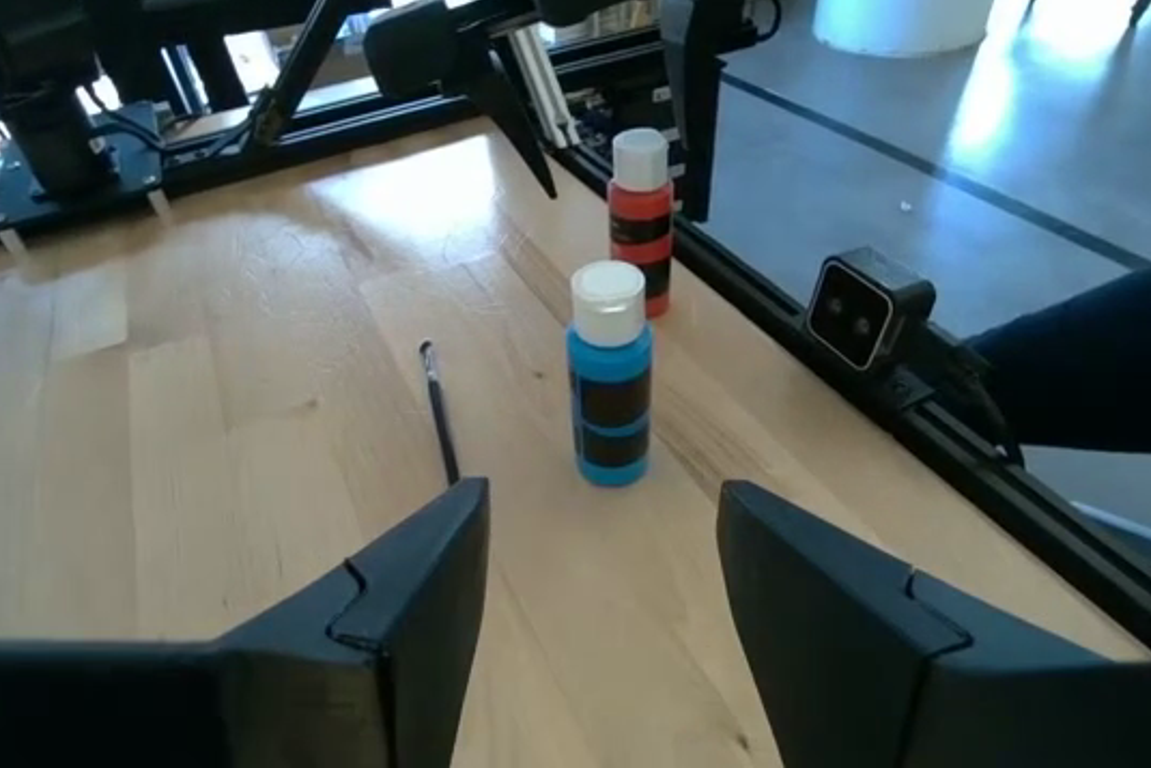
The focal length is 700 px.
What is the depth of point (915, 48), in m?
2.797
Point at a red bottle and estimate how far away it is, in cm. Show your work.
Location: (644, 188)
Endpoints: (612, 223), (672, 223)
Apparent span = 672 - 612 = 60 px
True span ≈ 3.1 cm
Depth = focal length · true span / apparent span = 700 · 3.1 / 60 = 36.2 cm
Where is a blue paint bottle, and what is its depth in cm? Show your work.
Location: (609, 330)
Endpoints: (571, 373), (650, 373)
Apparent span = 650 - 571 = 79 px
True span ≈ 3.1 cm
Depth = focal length · true span / apparent span = 700 · 3.1 / 79 = 27.5 cm
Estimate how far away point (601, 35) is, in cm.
68.7
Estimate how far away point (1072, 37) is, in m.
2.816
